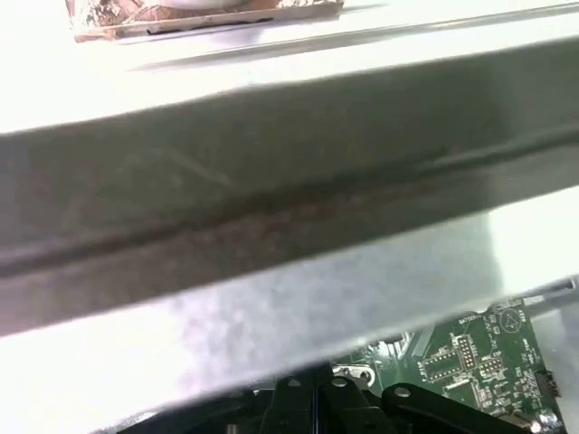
Taking pixel column 232, row 409 as the reference, pixel column 393, row 374 is farther away by 3 inches.
Measured in 3D, the distance from pixel column 149, row 73 to pixel column 571, row 344 is 11 inches.
Pixel column 185, row 19 has a depth from the camera of 8 inches.
The camera sees pixel column 354, row 23 at a depth of 8 inches.
The distance from the camera to pixel column 571, row 344 is 8 inches.
